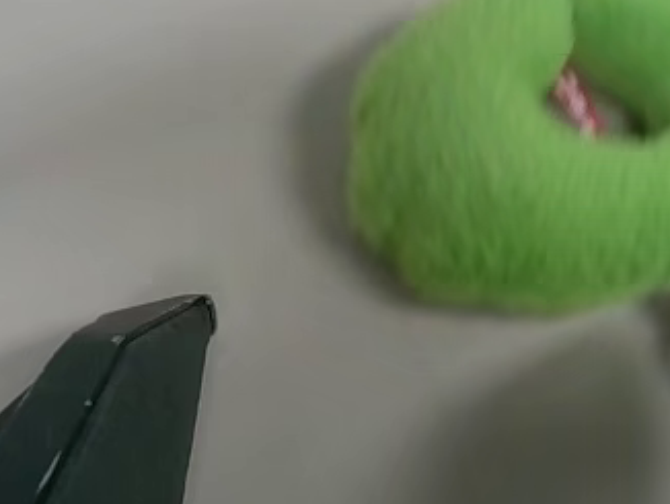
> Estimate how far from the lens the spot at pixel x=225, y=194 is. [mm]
121 millimeters
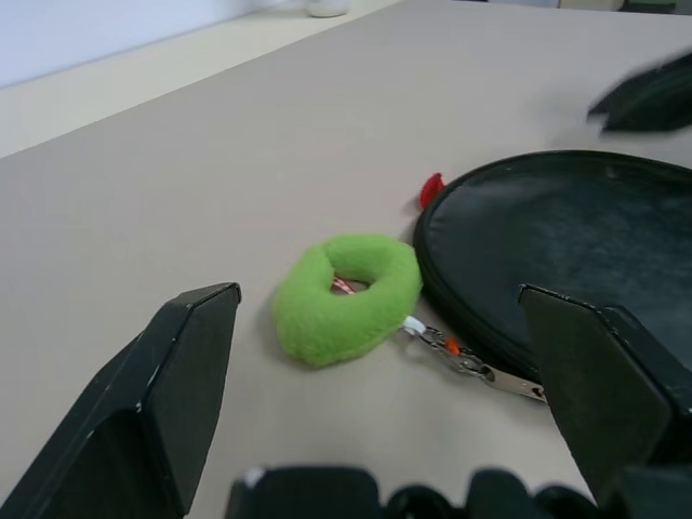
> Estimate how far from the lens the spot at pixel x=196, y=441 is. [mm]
73 millimeters
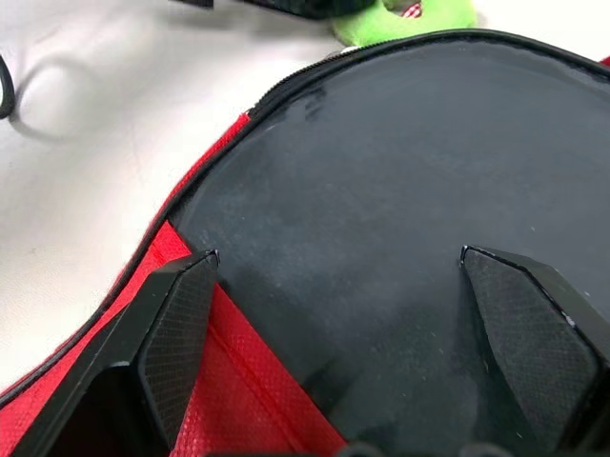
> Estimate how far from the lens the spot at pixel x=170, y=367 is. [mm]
69 millimeters
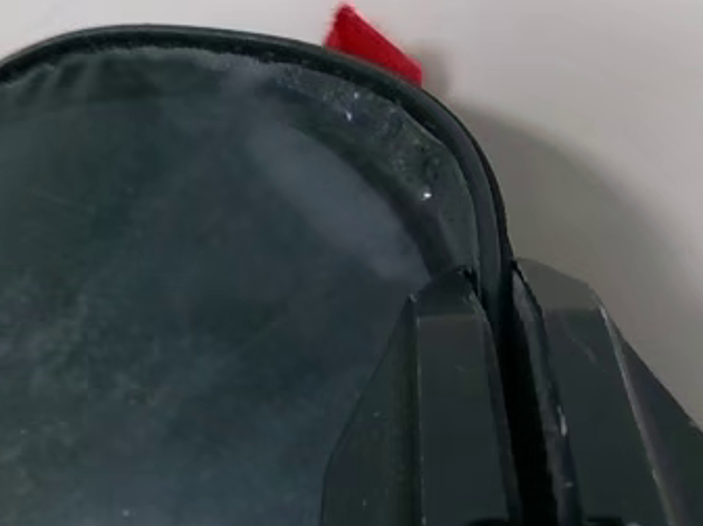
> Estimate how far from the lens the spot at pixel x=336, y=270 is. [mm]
114 millimeters
